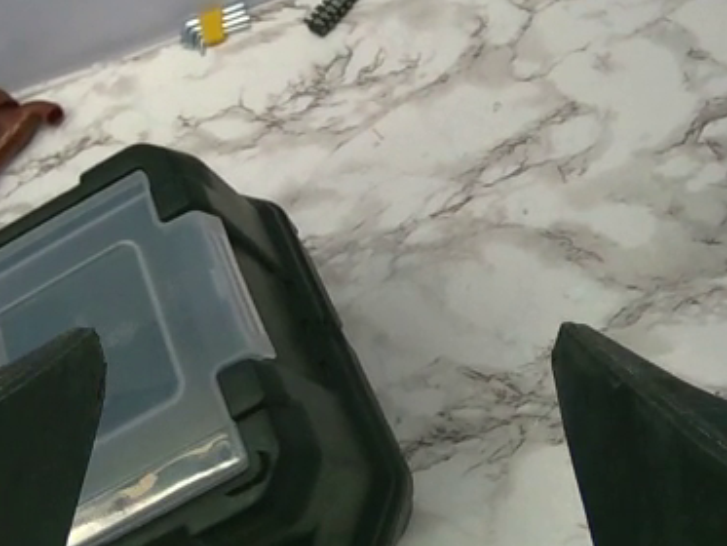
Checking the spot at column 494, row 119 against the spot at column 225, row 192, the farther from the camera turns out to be the spot at column 494, row 119.
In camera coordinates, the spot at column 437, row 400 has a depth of nineteen inches.
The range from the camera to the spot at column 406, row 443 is eighteen inches.
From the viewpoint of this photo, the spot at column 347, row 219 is twenty-one inches away.
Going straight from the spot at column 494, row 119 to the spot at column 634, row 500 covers eighteen inches.
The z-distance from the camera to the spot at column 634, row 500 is four inches.
